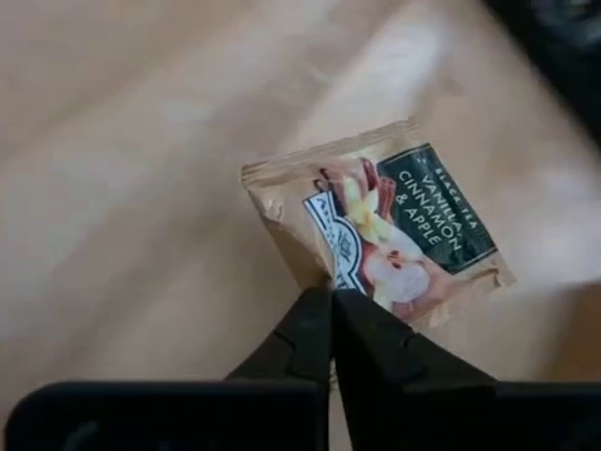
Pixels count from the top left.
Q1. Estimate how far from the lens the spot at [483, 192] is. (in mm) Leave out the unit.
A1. 221

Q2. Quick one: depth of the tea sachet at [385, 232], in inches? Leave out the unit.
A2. 5.0

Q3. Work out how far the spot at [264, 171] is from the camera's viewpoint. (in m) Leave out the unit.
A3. 0.120

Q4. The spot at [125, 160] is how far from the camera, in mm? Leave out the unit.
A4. 112

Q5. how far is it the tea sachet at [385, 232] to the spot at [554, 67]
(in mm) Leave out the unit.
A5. 331

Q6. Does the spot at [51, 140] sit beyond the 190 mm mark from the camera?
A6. no

